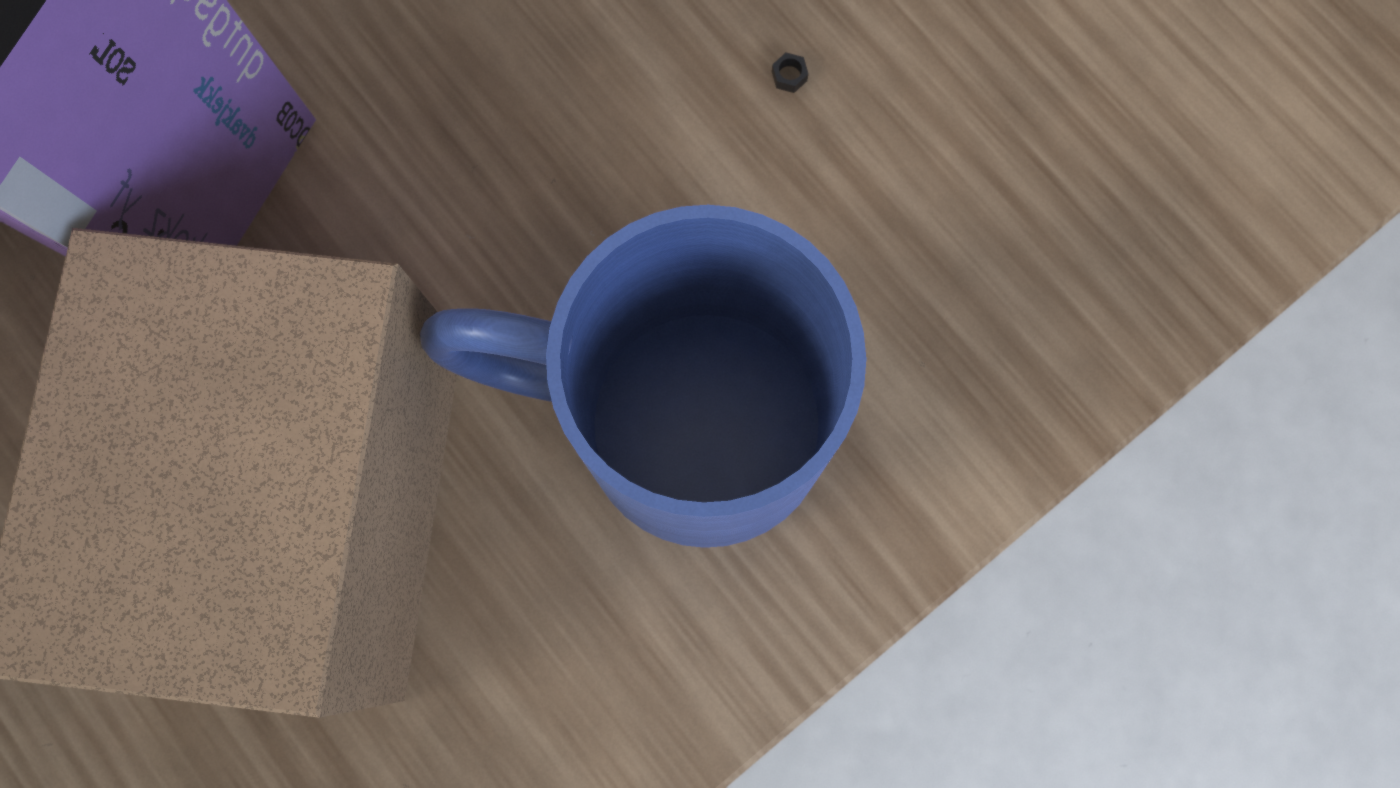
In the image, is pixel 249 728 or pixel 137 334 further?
pixel 249 728

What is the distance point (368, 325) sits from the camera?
0.892 ft

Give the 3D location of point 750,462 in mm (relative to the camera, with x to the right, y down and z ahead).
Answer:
(14, 19, 337)

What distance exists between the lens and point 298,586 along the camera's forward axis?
26.0cm

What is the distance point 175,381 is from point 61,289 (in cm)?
3.5

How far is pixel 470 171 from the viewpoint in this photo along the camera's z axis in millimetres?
359

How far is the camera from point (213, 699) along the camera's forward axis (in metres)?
0.256

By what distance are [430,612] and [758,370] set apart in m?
0.113

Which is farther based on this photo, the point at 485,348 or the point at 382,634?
the point at 382,634

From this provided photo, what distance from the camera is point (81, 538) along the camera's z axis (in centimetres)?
26.3

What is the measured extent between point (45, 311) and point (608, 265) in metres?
0.187

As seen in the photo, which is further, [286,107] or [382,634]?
[286,107]

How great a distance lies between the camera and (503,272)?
352 mm

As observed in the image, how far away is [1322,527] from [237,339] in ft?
3.193

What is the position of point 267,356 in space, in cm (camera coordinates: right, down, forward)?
(-9.6, -0.8, 27.1)

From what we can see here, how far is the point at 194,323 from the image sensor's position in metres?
0.272

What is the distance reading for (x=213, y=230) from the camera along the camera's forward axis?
33.8 cm
